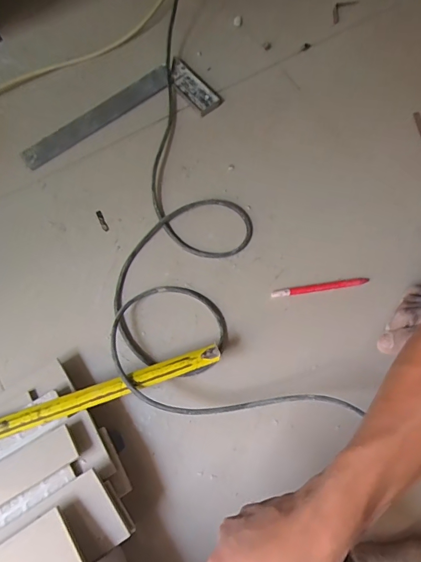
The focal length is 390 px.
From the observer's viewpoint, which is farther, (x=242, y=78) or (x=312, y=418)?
(x=242, y=78)

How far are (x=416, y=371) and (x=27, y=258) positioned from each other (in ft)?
1.618

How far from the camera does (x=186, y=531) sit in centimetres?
43.7

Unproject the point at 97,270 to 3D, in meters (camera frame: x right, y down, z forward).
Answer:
(-0.156, -0.015, 0.546)

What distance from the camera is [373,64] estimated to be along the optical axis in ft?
2.376

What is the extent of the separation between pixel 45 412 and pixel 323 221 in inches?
17.66

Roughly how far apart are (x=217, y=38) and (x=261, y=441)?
0.649 meters

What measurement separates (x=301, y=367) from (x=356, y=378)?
2.70 inches

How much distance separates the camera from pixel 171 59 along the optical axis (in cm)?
65.1

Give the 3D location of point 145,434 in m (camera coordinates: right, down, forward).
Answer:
(-0.079, 0.186, 0.480)

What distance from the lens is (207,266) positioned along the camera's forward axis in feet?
1.804

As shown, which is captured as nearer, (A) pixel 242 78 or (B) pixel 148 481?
(B) pixel 148 481

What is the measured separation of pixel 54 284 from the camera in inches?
21.24

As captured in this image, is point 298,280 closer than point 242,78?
Yes

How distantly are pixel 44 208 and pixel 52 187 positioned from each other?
1.37 inches

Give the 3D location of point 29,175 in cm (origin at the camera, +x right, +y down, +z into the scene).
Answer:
(-27.5, -16.1, 59.8)

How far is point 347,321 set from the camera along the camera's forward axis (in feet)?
1.683

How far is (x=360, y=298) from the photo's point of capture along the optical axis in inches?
20.66

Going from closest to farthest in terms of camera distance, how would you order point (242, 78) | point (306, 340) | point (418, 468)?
point (418, 468), point (306, 340), point (242, 78)

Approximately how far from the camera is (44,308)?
53.0 cm

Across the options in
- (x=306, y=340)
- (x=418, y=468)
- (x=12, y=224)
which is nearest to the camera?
(x=418, y=468)

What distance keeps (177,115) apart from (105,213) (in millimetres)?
198

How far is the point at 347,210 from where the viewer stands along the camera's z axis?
0.591 meters
